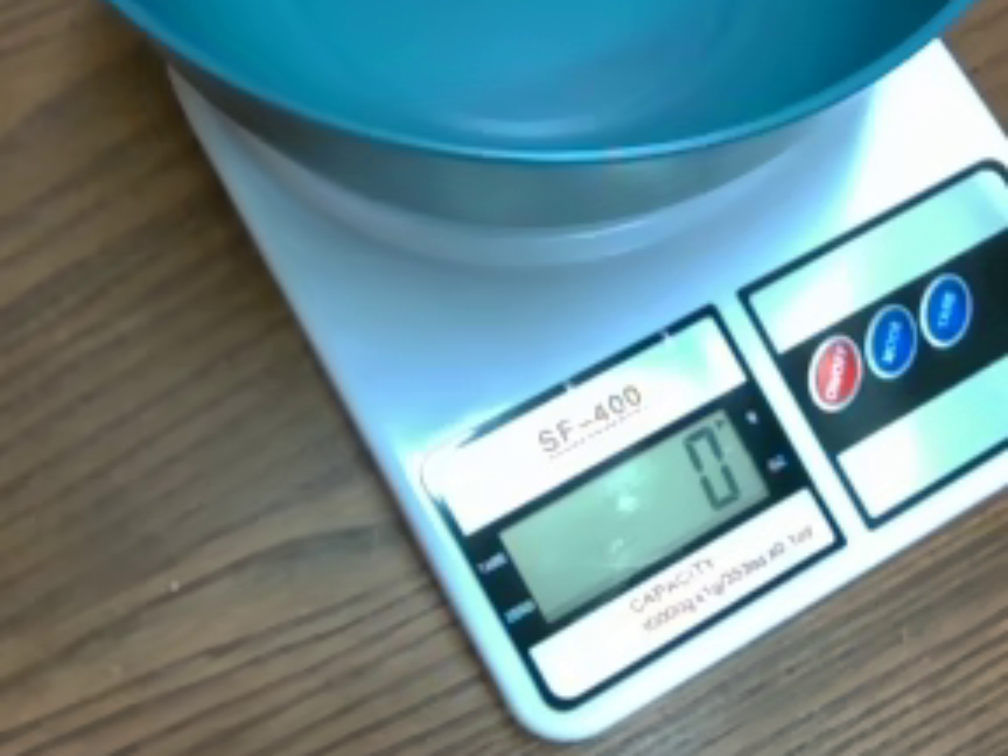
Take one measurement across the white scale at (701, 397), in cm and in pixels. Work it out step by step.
Real size ≈ 15.0 cm
Edges: (358, 425), (972, 90)
Size in pixels = √((972 − 358)² + (425 − 90)²) = 699 px
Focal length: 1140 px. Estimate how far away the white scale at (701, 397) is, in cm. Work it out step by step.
Depth = focal length × real size / size in pixels = 1140 × 15.0 / 699 = 24.5 cm
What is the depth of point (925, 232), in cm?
24.1
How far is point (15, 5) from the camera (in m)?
0.254
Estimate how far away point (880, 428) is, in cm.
23.4
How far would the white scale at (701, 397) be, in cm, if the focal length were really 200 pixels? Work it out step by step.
Depth = focal length × real size / size in pixels = 200 × 15.0 / 699 = 4.3 cm
